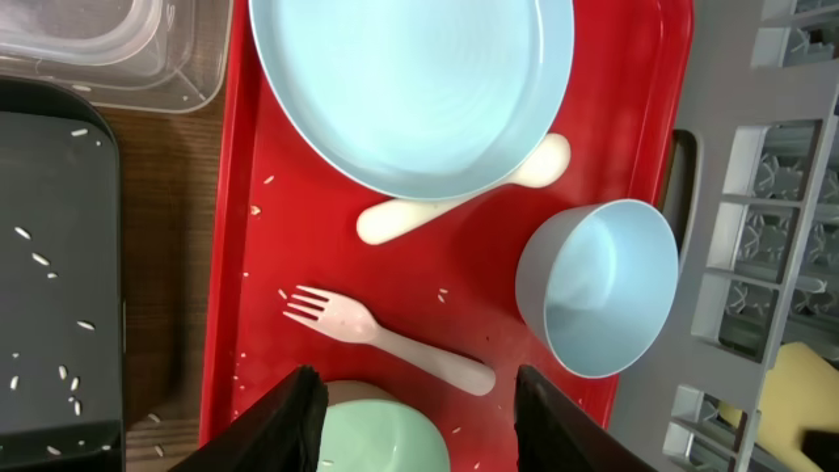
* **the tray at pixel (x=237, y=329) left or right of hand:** Left
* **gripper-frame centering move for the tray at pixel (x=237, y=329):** 9.8 centimeters to the left, then 7.3 centimeters down
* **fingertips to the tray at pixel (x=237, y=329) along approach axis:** 11.2 centimeters
